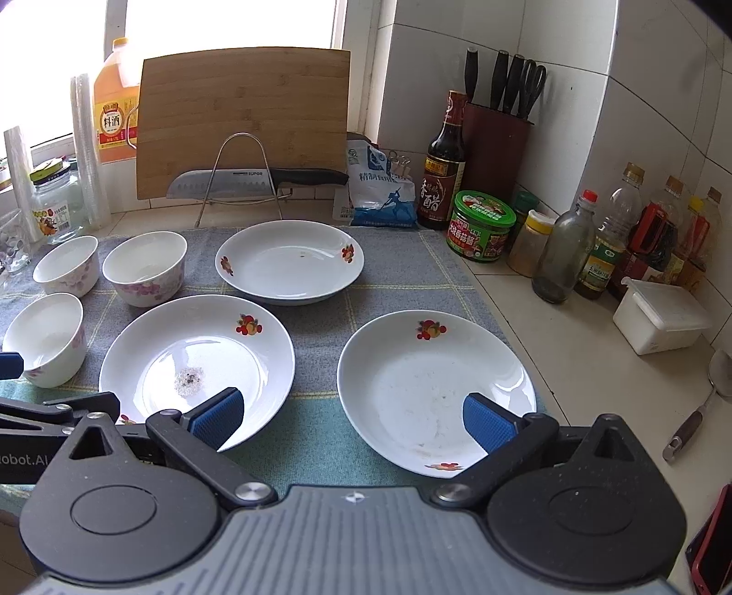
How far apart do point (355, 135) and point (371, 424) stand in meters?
0.474

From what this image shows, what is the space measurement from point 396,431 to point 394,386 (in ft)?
0.158

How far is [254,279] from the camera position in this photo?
0.411m

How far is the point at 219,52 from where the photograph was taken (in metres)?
0.406

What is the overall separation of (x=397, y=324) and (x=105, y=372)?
0.945 feet

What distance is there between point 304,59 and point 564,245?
1.641 feet

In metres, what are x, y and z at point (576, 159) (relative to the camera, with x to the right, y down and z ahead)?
(0.342, -0.236, 0.401)

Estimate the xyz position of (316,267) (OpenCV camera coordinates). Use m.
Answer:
(-0.047, -0.060, 0.440)

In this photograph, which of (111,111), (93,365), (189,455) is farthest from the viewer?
(111,111)

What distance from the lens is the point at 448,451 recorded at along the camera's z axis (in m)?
0.261

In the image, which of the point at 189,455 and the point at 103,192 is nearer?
the point at 189,455

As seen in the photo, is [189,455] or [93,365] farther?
[93,365]

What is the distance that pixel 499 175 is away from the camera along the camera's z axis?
1.746 feet

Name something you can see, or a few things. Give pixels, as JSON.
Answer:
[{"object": "spoon", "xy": [689, 427]}]

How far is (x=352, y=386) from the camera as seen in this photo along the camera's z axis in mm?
286

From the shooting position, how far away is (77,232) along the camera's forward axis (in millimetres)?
472

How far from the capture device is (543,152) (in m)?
0.472

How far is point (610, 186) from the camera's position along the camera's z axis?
1.307 ft
